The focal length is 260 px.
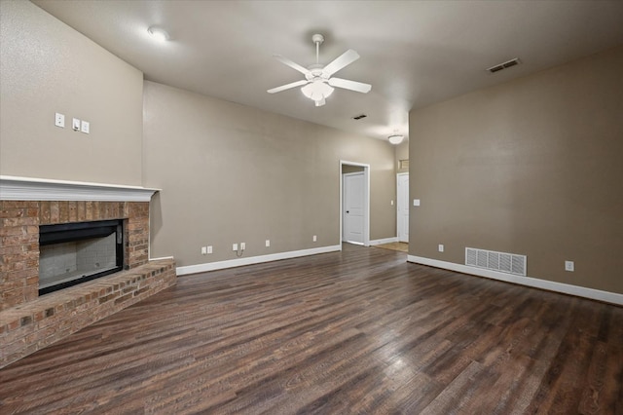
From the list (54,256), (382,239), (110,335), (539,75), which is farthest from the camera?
(382,239)

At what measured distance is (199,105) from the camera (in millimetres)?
4148

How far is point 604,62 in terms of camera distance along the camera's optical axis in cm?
301

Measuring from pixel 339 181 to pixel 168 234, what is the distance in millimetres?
3752

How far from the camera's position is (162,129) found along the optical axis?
3.82 meters

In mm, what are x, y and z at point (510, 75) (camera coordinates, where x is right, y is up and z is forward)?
(2762, 1830, 3561)

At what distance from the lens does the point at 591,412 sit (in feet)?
4.75

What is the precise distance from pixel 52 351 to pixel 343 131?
590 cm

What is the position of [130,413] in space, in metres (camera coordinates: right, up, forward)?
(-1.00, -1.14, 1.42)

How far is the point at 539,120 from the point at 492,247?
190 centimetres

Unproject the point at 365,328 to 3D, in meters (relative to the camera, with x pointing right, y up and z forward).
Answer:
(0.50, -1.12, 2.38)

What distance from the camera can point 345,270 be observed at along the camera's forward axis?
4.42m

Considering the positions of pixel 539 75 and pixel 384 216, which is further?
pixel 384 216

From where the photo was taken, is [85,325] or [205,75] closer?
[85,325]

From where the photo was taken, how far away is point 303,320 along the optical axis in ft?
8.40

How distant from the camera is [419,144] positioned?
4.90 metres

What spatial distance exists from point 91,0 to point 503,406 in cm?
429

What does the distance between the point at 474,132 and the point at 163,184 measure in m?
4.95

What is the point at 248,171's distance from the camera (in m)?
4.72

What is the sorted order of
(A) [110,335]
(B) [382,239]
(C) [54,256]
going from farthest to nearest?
1. (B) [382,239]
2. (C) [54,256]
3. (A) [110,335]

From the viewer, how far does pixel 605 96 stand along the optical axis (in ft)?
9.93

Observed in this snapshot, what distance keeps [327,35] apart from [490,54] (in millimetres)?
1969
